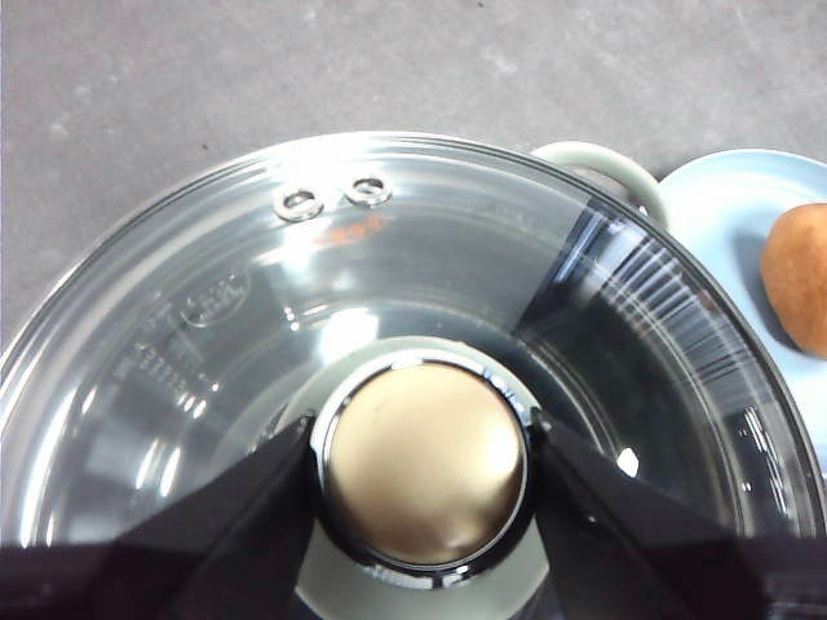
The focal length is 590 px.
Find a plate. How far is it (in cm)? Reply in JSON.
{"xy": [724, 220], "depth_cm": 36.4}
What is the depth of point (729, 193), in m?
0.371
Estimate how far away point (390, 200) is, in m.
0.207
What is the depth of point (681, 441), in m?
0.197
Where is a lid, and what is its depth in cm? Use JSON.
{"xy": [233, 323], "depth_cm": 20.9}
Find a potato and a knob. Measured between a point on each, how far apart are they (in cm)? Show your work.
Potato: at (797, 277), depth: about 31.3 cm
Knob: at (424, 463), depth: about 11.3 cm
Difference in the image plane: about 20.4 cm
Depth difference = 31.3 - 11.3 = 20.0 cm
Straight-line distance = sqrt(difference in the image plane^2 + depth difference^2) = sqrt(20.4^2 + 20.0^2) = 28.6 cm
